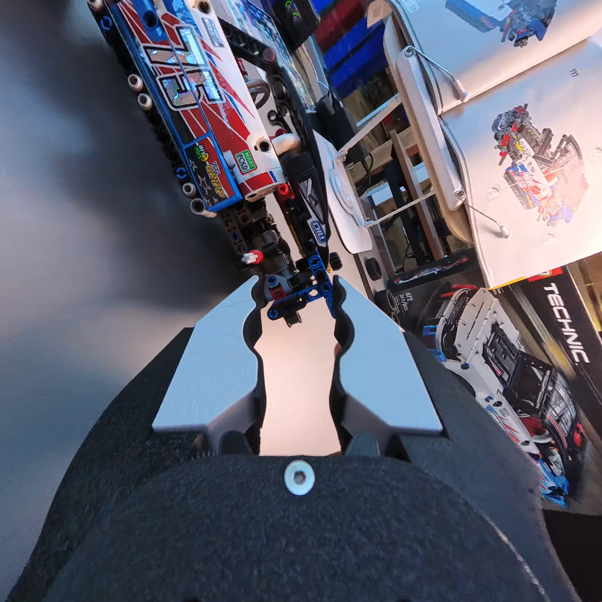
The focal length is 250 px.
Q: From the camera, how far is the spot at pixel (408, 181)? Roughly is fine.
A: Approx. 151 cm
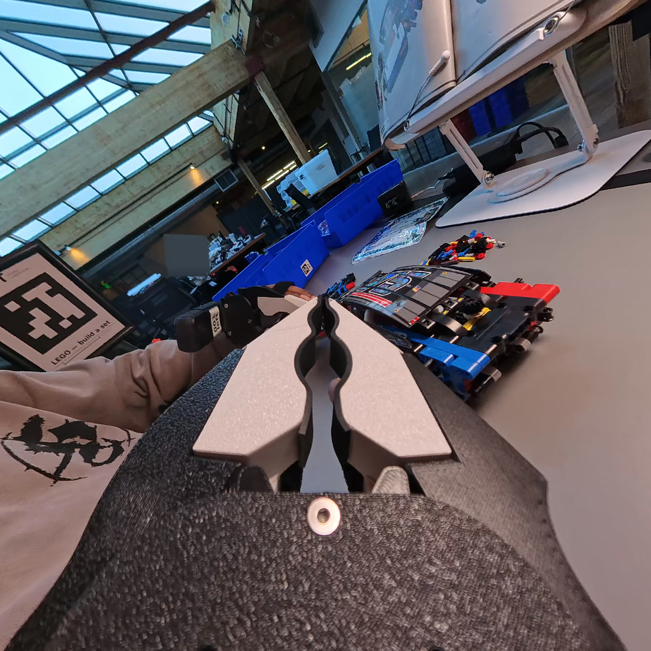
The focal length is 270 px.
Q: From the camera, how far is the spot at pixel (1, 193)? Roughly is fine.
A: Approx. 404 cm
